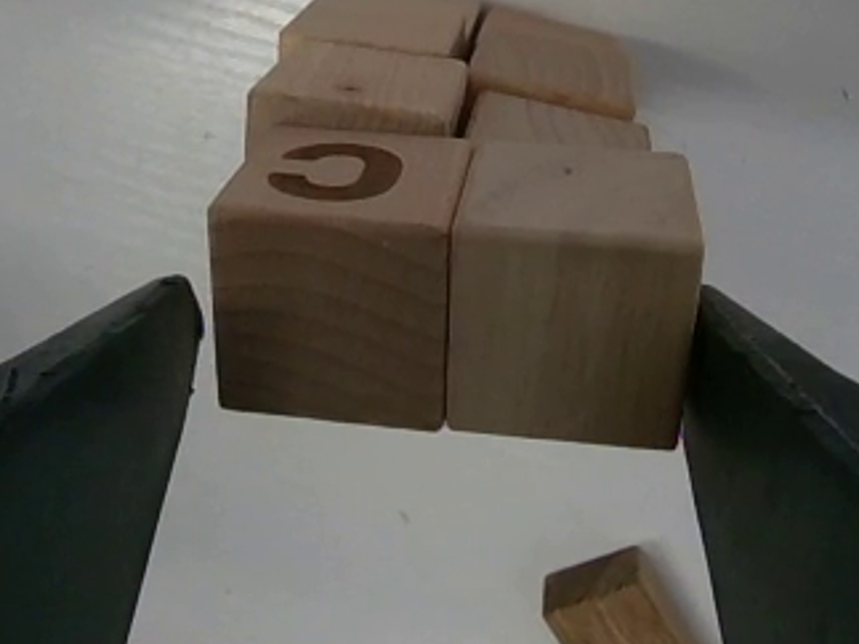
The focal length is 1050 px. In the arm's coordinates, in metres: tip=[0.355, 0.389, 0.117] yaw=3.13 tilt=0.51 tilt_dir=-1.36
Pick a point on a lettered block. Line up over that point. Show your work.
Lettered block: pixel (331, 89)
Spot straight below the gripper: (431, 307)
Offset right in the image ~ -0.019 m
Offset up in the image ~ 0.026 m
Image right, in the arm's axes = (cos(yaw), sin(yaw)) = (cos(3.13), sin(3.13)) = (-1.000, 0.012)
Image up, in the arm's axes = (-sin(yaw), cos(yaw)) = (-0.012, -1.000)
Move = offset right * image right + offset up * image up = -0.019 * (-1.000, 0.012) + 0.026 * (-0.012, -1.000) = (0.019, -0.026) m
Goal = tip + move = (0.355, 0.389) + (0.019, -0.026) = (0.374, 0.363) m
Distance to move = sqrt(0.019**2 + (-0.026)**2) = 0.032 m
Lined up to begin with (within 0.02 m)? 0.032 >= 0.02, so no
